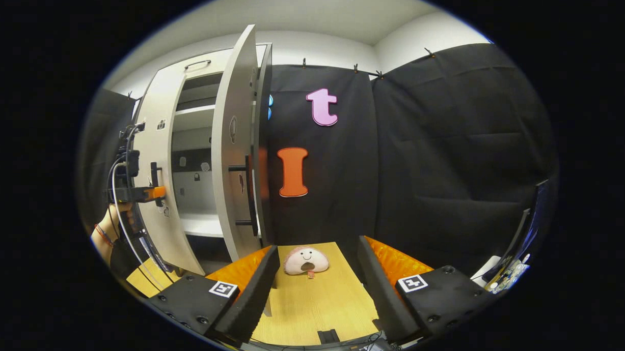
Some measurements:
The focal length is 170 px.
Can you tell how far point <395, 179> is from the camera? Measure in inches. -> 33.5
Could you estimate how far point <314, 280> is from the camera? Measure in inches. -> 22.6
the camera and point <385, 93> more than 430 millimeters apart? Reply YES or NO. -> YES.
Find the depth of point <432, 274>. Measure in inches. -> 2.2
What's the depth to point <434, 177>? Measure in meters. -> 0.631
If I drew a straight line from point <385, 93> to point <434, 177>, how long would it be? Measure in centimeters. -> 66.8
